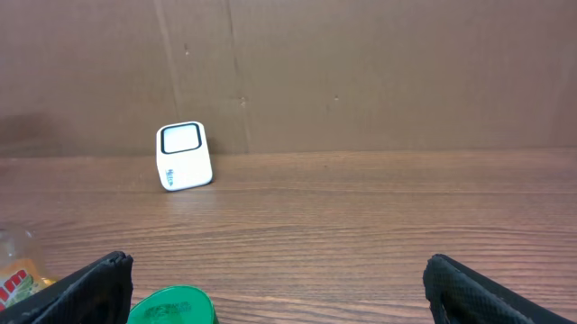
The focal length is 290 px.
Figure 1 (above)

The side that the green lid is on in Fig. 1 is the left.
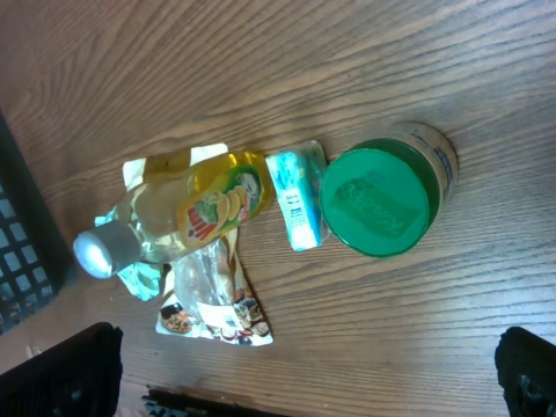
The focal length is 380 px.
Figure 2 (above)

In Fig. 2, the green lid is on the right.
